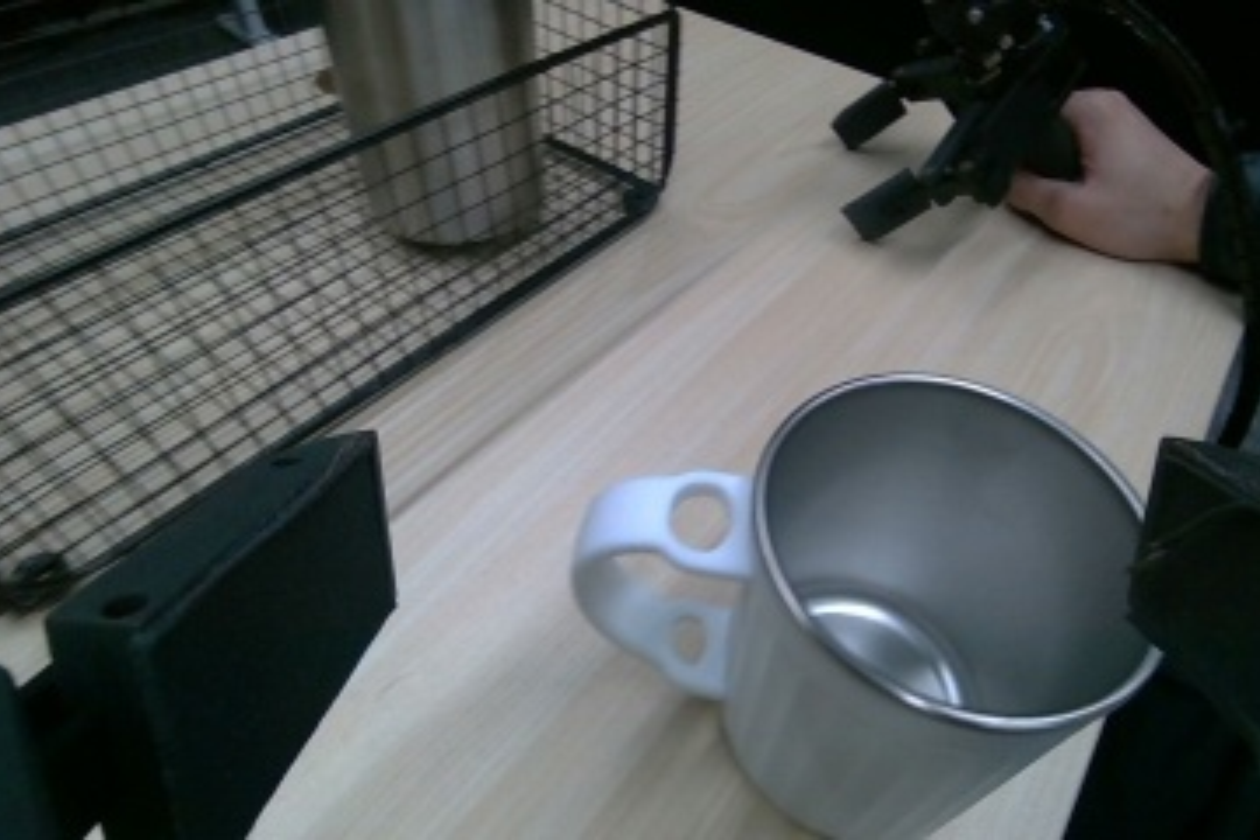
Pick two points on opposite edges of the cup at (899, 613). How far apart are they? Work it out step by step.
Physical size ≈ 8.4 cm
Edges: (777, 432), (1009, 774)
Size in the image = √((1009 - 777)² + (774 - 432)²) = 413 px
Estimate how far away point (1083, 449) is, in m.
0.175
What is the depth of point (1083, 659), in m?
0.179
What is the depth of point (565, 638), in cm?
24.3
